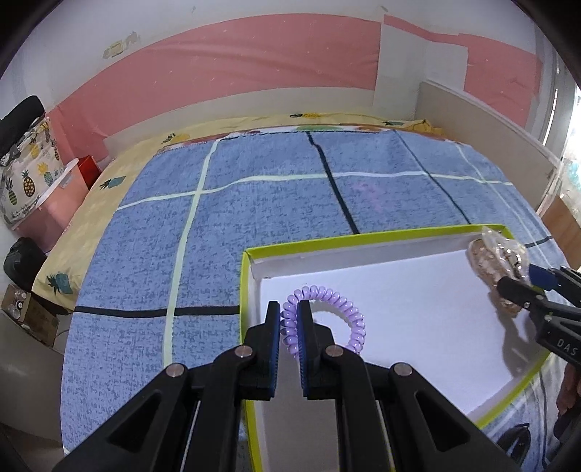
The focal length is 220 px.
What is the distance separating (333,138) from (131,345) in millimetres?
372

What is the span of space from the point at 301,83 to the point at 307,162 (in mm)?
1039

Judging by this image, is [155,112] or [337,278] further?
[155,112]

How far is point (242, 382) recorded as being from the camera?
0.06 m

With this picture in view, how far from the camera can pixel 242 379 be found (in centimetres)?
6.3

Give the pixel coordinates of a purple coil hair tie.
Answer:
[329, 312]

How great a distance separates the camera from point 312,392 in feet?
0.20

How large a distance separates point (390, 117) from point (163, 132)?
1393 millimetres

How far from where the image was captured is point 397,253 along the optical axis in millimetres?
167

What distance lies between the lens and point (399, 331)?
5.29 inches

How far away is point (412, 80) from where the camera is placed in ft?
2.90

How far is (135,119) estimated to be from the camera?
947 millimetres

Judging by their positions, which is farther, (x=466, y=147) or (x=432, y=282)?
(x=466, y=147)

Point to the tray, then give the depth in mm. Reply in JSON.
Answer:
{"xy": [399, 312], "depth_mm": 144}

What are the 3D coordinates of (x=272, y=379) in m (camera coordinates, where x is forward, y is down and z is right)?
(0.064, 0.042, -0.005)

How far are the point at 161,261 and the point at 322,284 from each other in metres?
0.14

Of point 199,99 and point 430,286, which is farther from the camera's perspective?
point 199,99

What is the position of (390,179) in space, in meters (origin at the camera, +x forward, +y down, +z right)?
(0.258, -0.092, 0.134)

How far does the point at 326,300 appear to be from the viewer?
144 mm
